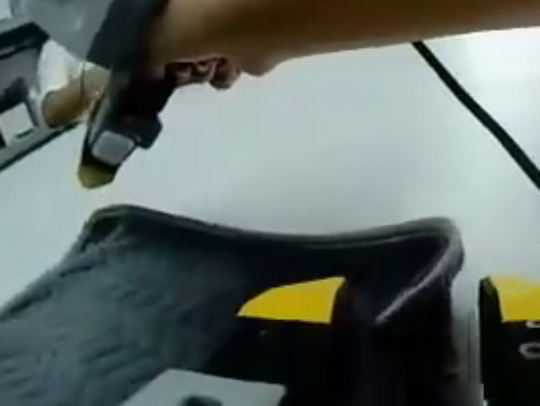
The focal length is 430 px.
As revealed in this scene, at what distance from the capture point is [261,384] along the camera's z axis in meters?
0.08

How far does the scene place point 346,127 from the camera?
14.31 inches

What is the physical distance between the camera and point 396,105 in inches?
14.62

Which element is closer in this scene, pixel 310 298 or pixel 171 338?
pixel 310 298

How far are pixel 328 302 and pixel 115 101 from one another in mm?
160

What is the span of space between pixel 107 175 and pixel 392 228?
0.17 m

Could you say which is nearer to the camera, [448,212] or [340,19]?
[340,19]

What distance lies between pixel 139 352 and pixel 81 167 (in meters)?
0.12

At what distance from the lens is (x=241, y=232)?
255mm

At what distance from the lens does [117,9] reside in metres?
0.17

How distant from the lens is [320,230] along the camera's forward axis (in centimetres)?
23.9

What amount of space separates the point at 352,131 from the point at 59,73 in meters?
1.25

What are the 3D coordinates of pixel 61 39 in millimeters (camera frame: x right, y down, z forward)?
(-106, -67, 178)

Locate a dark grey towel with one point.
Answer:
[43, 368]

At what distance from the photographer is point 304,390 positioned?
7.6cm

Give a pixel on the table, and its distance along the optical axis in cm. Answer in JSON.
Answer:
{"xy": [364, 135], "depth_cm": 33.4}

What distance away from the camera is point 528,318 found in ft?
0.27

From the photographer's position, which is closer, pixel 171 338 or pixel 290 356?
pixel 290 356

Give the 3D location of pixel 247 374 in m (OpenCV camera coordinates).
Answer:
(-0.007, 0.034, 0.081)
